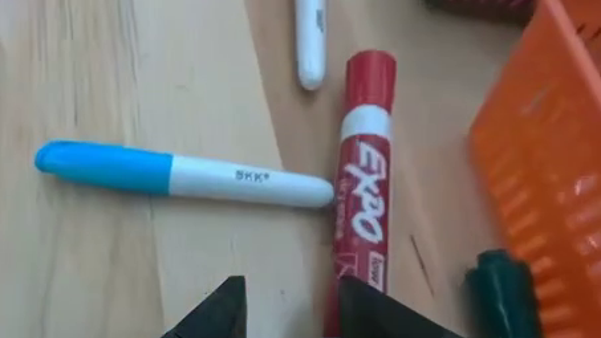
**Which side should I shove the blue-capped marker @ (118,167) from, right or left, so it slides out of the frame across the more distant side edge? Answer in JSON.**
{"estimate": "left"}

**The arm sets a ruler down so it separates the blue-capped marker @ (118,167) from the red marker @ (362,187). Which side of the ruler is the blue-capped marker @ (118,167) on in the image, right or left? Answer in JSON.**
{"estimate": "left"}

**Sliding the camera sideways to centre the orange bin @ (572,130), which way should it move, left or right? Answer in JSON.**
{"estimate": "right"}

